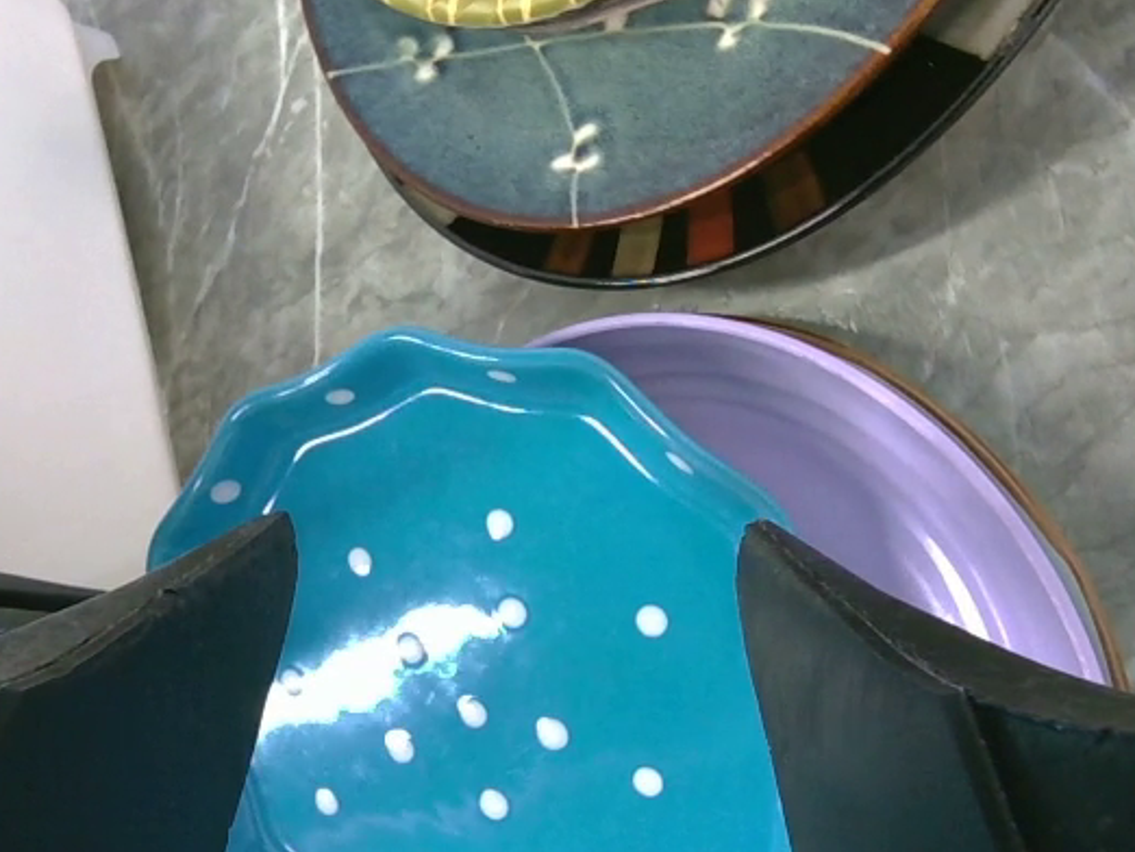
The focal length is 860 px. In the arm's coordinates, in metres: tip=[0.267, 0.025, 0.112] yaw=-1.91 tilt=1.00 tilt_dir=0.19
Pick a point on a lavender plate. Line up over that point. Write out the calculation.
Lavender plate: pixel (879, 487)
Going straight down, the gripper lands at: (680, 499)
Error right in the picture ≈ 0.036 m
Error up in the picture ≈ 0.002 m
Picture right, in the arm's axes = (cos(yaw), sin(yaw)) = (cos(-1.91), sin(-1.91)) = (-0.333, -0.943)
Picture up, in the arm's axes = (-sin(yaw), cos(yaw)) = (0.943, -0.333)
Move = error right × picture right + error up × picture up = 0.036 × (-0.333, -0.943) + 0.002 × (0.943, -0.333) = (-0.010, -0.035) m
New position = tip + move = (0.267, 0.025) + (-0.010, -0.035) = (0.257, -0.010) m
Length of the move = √((-0.010)² + (-0.035)²) = 0.036 m
Lined up before moving (within 0.02 m)? 0.036 ≥ 0.02, so no
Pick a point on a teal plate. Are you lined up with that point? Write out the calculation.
Teal plate: pixel (512, 755)
Going straight down, the gripper lands at: (680, 499)
Error right in the picture ≈ -0.046 m
Error up in the picture ≈ -0.073 m
Picture right, in the arm's axes = (cos(yaw), sin(yaw)) = (cos(-1.91), sin(-1.91)) = (-0.333, -0.943)
Picture up, in the arm's axes = (-sin(yaw), cos(yaw)) = (0.943, -0.333)
Move = error right × picture right + error up × picture up = -0.046 × (-0.333, -0.943) + (-0.073) × (0.943, -0.333) = (-0.054, 0.068) m
New position = tip + move = (0.267, 0.025) + (-0.054, 0.068) = (0.213, 0.093) m
Length of the move = √((-0.054)² + 0.068²) = 0.087 m
Lined up (within 0.02 m)? 0.087 ≥ 0.02, so no
